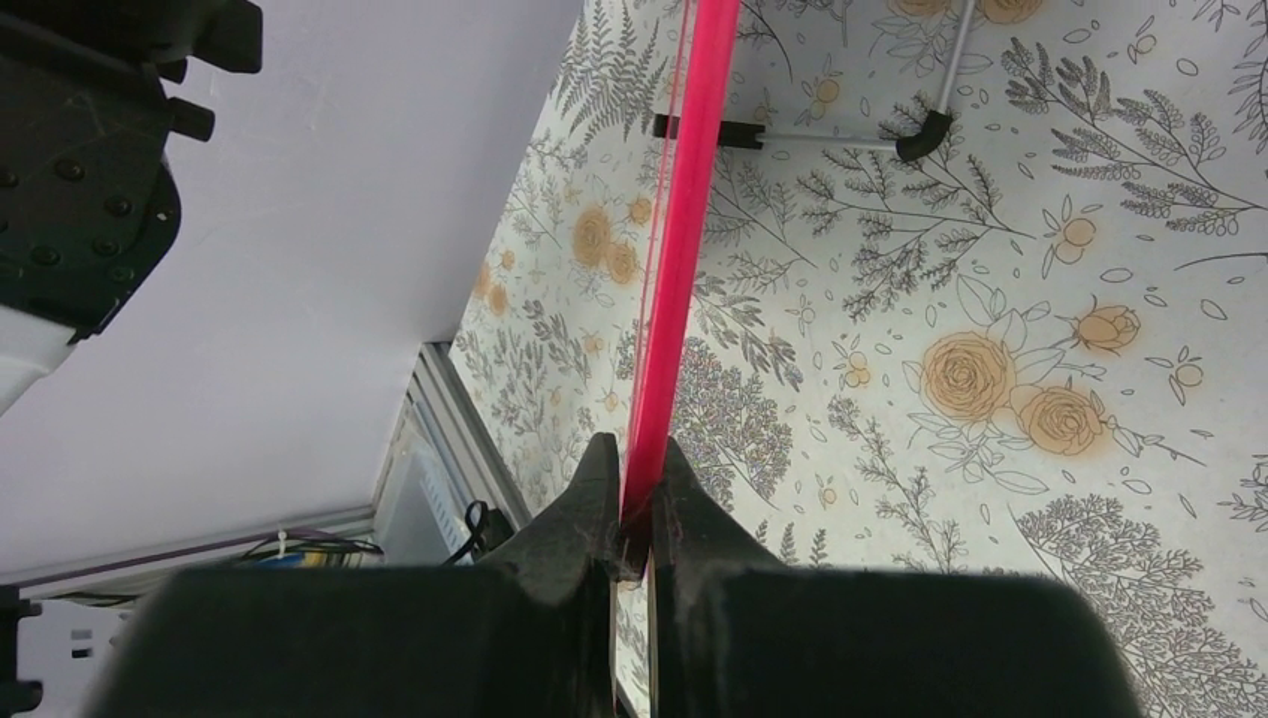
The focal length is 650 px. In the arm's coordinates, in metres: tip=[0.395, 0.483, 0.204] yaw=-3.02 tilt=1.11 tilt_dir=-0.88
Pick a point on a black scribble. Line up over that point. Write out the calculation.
Black scribble: at (1195, 679)
Where the gripper would land: (973, 398)
Offset right in the image ≈ 0.075 m
Offset up in the image ≈ -0.098 m
Image right, in the arm's axes = (cos(yaw), sin(yaw)) = (cos(-3.02), sin(-3.02)) = (-0.993, -0.121)
Image up, in the arm's axes = (-sin(yaw), cos(yaw)) = (0.121, -0.993)
Move = offset right * image right + offset up * image up = 0.075 * (-0.993, -0.121) + (-0.098) * (0.121, -0.993) = (-0.086, 0.088) m
Goal = tip + move = (0.395, 0.483) + (-0.086, 0.088) = (0.309, 0.571) m
Distance to move = sqrt((-0.086)^2 + 0.088^2) = 0.123 m
Lined up already (within 0.02 m)? 0.123 >= 0.02, so no
